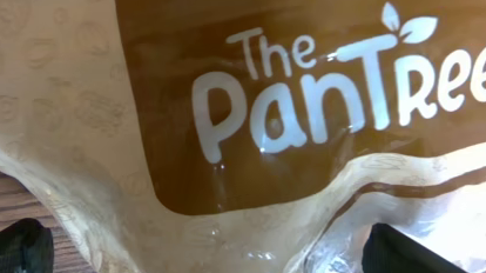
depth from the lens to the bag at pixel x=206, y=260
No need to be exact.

The depth is 9 cm.

